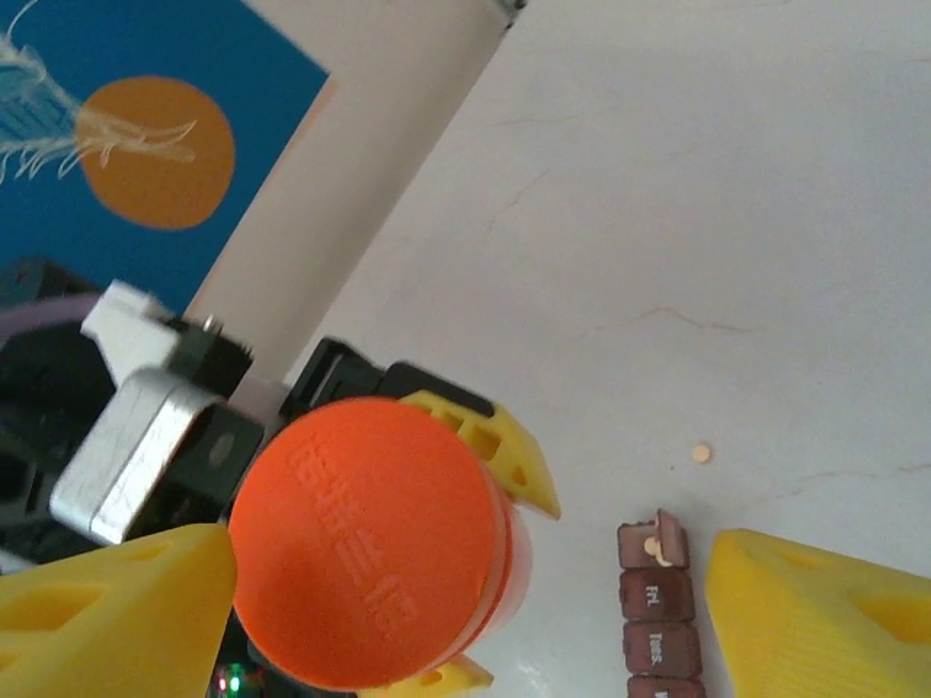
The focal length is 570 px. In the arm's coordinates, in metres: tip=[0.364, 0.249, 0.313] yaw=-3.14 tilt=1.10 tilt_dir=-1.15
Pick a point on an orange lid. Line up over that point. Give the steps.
Orange lid: pixel (367, 522)
Going straight down, the gripper lands at: (475, 554)
Offset right in the picture ~ -0.017 m
Offset up in the picture ~ 0.005 m
Picture right, in the arm's axes = (cos(yaw), sin(yaw)) = (cos(-3.14), sin(-3.14)) = (-1.000, -0.002)
Picture up, in the arm's axes = (-sin(yaw), cos(yaw)) = (0.002, -1.000)
Move = offset right * picture right + offset up * picture up = -0.017 * (-1.000, -0.002) + 0.005 * (0.002, -1.000) = (0.017, -0.005) m
Goal = tip + move = (0.364, 0.249) + (0.017, -0.005) = (0.381, 0.244) m
Distance to move = sqrt(0.017**2 + (-0.005)**2) = 0.018 m
Lined up before the move (within 0.02 m)? 0.018 < 0.02, so yes
